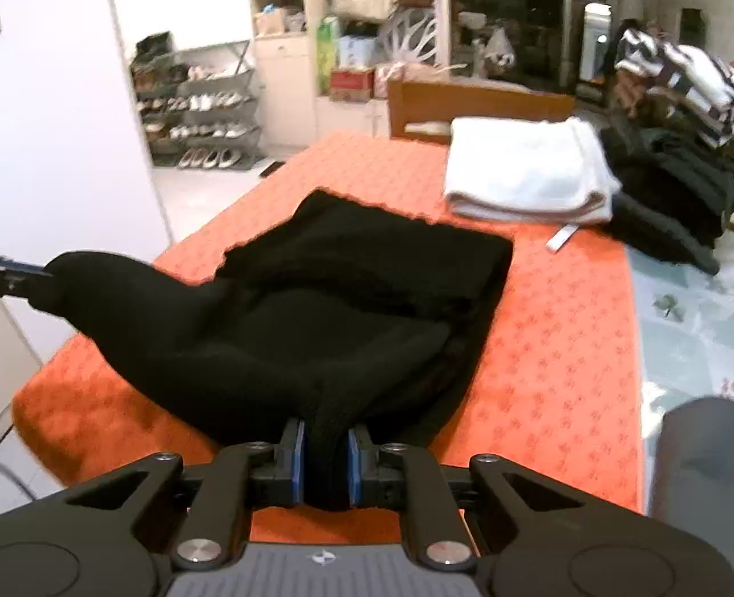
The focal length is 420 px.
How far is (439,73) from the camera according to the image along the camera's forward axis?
2234 millimetres

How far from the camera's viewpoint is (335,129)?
2.580m

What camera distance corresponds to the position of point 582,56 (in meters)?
4.284

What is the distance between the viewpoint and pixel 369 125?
97.92 inches

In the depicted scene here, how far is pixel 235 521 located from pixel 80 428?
368 millimetres

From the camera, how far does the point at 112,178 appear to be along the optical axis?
1450mm

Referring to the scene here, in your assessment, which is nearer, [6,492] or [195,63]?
[6,492]

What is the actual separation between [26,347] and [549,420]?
163.2 centimetres

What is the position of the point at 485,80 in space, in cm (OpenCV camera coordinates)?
(97.1, -173.5, 299.3)

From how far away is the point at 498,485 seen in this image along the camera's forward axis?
0.244ft

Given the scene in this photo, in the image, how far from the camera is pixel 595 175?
0.550 meters

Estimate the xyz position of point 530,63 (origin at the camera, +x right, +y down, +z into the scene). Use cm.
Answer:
(212.6, -299.2, 453.4)

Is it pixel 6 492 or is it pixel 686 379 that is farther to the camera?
pixel 6 492

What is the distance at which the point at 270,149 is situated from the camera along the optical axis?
9.269 feet

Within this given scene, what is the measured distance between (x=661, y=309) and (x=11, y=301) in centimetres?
172.8

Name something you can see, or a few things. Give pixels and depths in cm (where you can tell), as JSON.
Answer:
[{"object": "patterned cloth", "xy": [709, 330]}, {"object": "wooden bench", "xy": [475, 102], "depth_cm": 86.1}, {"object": "folded white cloth", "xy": [526, 170], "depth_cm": 59.5}, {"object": "orange cover", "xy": [566, 353], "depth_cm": 40.4}]

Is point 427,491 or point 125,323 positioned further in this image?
point 125,323

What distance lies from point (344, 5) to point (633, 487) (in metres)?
2.774
